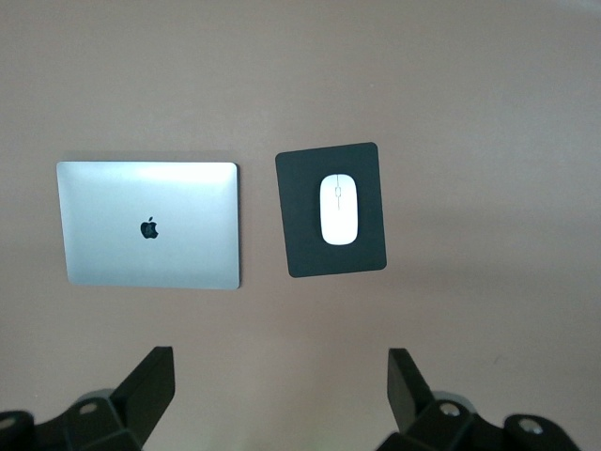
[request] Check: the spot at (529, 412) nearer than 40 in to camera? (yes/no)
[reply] yes
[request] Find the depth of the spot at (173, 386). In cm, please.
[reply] It's about 15.5 cm away.
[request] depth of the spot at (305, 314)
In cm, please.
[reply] About 62.8 cm.
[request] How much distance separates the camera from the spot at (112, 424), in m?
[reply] I'd estimate 0.097 m.
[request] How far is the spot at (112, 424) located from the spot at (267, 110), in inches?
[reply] Roughly 21.2 in in a straight line.
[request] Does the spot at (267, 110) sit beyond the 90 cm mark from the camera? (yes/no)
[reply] no
